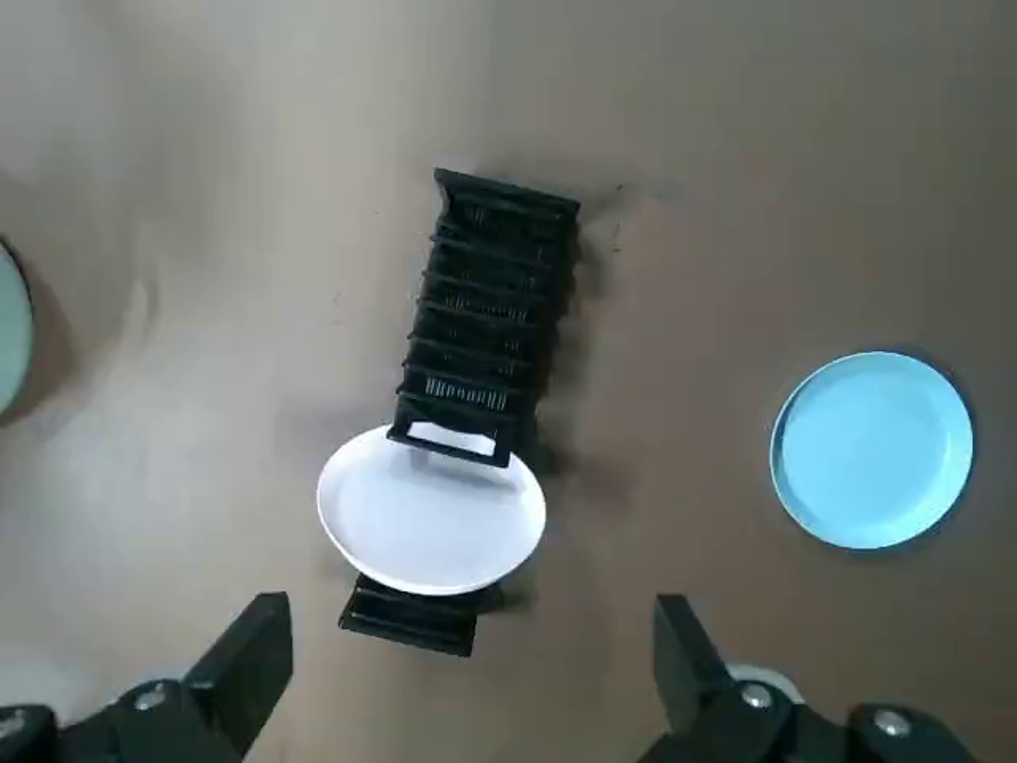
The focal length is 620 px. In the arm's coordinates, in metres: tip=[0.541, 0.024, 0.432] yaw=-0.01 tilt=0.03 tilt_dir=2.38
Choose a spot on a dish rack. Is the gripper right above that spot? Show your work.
Dish rack: at (496, 286)
Spot straight below the gripper: (514, 404)
Gap right in the image: about -0.015 m
Gap up in the image: about 0.104 m
Image right, in the arm's axes = (cos(yaw), sin(yaw)) = (cos(-0.01), sin(-0.01)) = (1.000, -0.010)
Image up, in the arm's axes = (-sin(yaw), cos(yaw)) = (0.010, 1.000)
Move = gap right * image right + gap up * image up = -0.015 * (1.000, -0.010) + 0.104 * (0.010, 1.000) = (-0.014, 0.104) m
Goal = tip + move = (0.541, 0.024) + (-0.014, 0.104) = (0.527, 0.128) m
Length of the move = sqrt((-0.014)^2 + 0.104^2) = 0.105 m
Lined up (within 0.02 m)? 0.105 >= 0.02, so no
